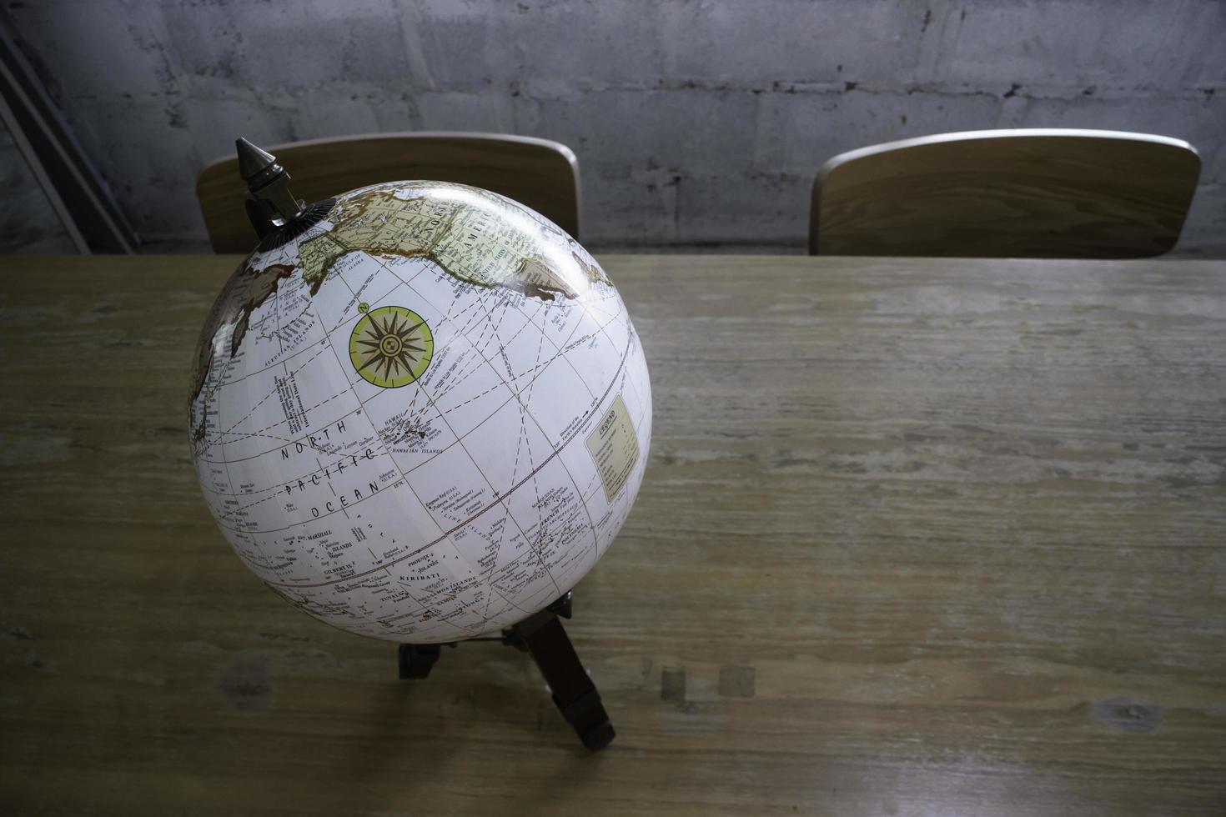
Q1. Distance of the metal finial on globe at pixel (266, 189) from the lens? Tell me briefly.
A1. It's 0.511 meters away.

Q2. Checking: how far is the globe stand from my camera right now? Tell me briefly.
A2. It's about 0.619 meters away.

Q3. Need to know if the chair backrest at pixel (1008, 195) is further from the camera than the globe at pixel (420, 413). Reply YES or NO.
A3. YES

Q4. Does the camera see the spot at (992, 291) at a greater distance than the spot at (126, 674)? Reply YES or NO.
A4. YES

Q5. please estimate depth for the spot at (1123, 353)
Tell me briefly.
A5. I'd estimate 0.861 meters.

